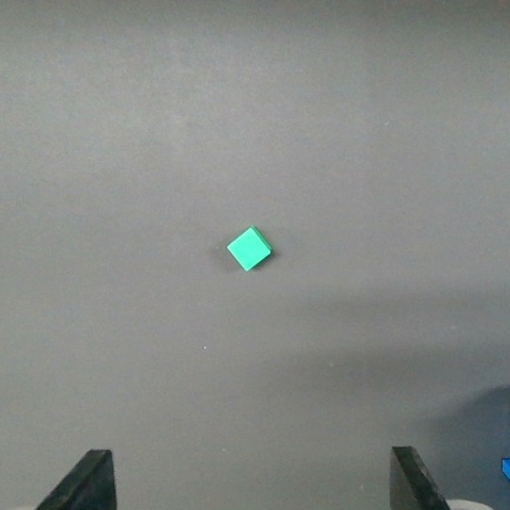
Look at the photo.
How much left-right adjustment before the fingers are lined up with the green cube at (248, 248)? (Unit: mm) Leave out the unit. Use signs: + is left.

30

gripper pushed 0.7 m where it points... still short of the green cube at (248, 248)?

no

